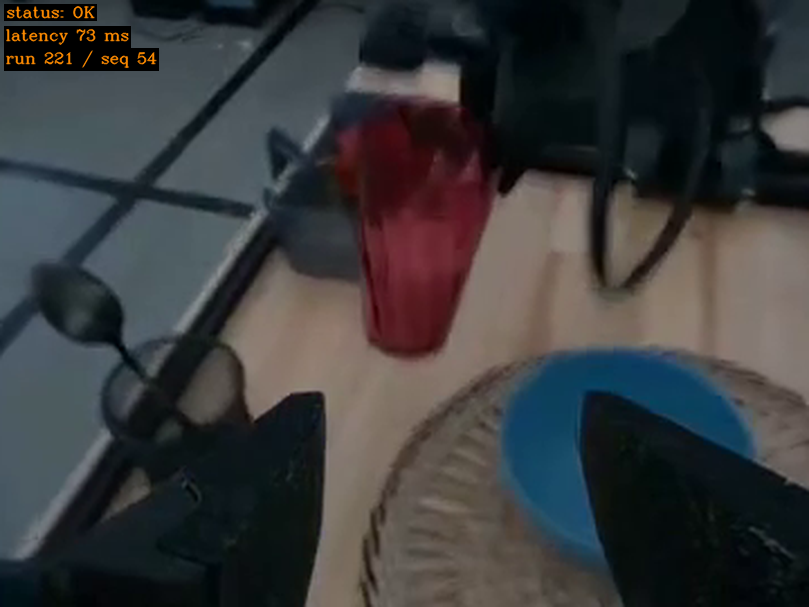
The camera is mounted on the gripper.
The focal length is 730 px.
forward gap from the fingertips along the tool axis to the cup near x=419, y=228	33 centimeters
